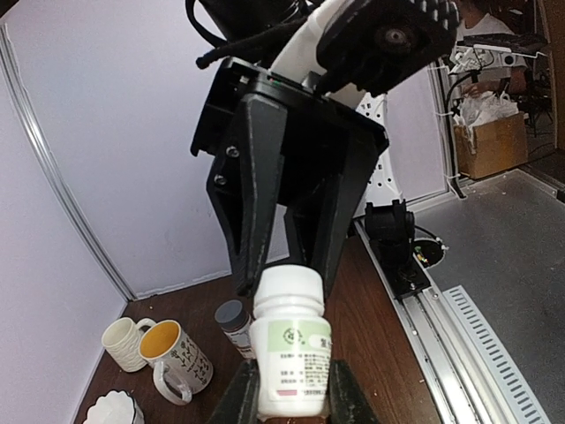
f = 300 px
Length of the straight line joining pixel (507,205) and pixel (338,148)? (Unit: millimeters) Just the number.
669
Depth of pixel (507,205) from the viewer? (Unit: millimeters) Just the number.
585
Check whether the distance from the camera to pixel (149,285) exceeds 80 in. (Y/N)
N
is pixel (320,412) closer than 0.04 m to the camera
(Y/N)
N
